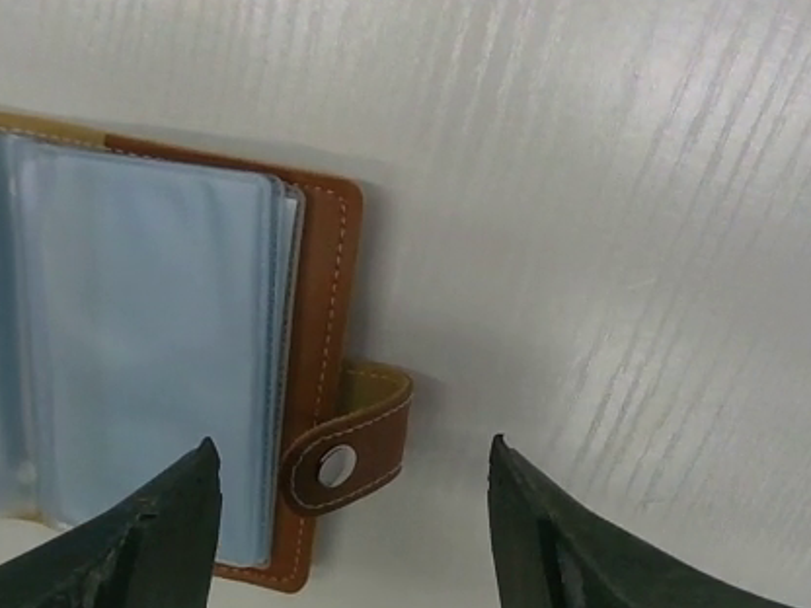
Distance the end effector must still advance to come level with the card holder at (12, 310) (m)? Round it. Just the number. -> 0.04
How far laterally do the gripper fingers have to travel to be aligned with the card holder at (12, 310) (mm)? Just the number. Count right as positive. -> -79
